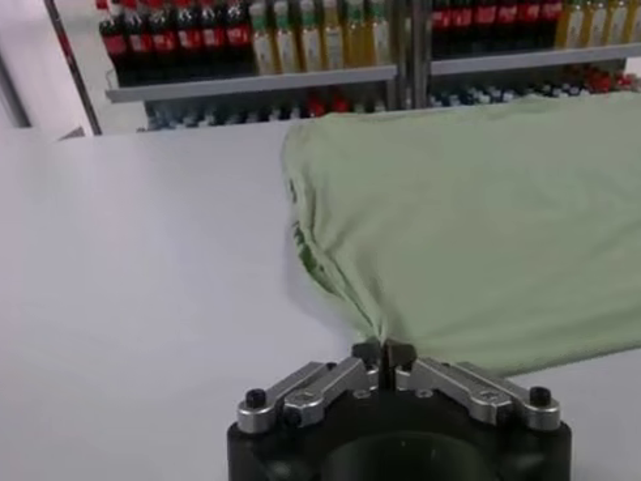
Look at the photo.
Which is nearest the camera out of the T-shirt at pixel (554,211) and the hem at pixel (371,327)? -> the hem
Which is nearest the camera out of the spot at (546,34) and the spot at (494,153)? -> the spot at (494,153)
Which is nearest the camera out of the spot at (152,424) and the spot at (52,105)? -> the spot at (152,424)
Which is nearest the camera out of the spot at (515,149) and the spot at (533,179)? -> the spot at (533,179)
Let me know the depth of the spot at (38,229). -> 40.7 cm
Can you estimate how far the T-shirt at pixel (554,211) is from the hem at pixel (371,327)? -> 20.7 cm
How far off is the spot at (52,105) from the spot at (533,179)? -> 226.6 cm
